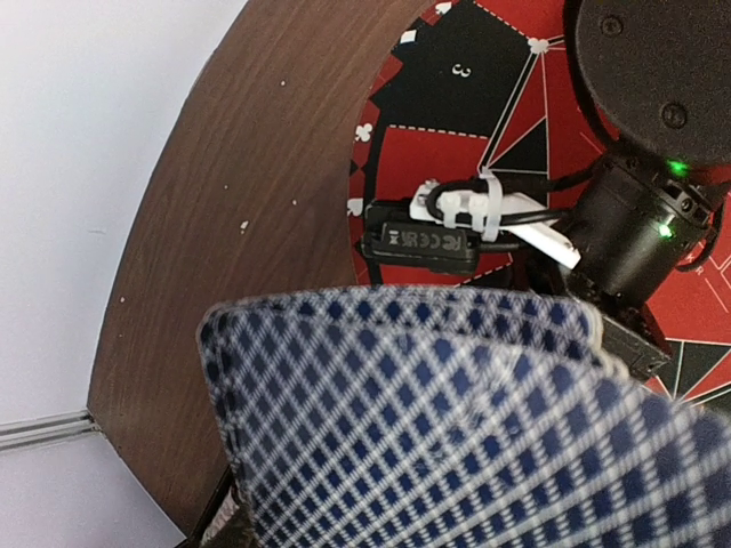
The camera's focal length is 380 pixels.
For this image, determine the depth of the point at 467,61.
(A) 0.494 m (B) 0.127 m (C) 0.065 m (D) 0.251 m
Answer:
(D)
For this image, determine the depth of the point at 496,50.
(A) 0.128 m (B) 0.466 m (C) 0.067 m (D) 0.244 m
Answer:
(D)
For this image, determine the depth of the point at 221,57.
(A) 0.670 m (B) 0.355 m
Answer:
(B)
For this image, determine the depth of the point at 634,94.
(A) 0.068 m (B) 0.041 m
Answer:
(A)
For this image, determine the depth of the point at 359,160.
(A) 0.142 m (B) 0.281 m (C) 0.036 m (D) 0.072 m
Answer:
(B)
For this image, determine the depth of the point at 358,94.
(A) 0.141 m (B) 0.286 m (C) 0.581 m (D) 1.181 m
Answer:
(B)
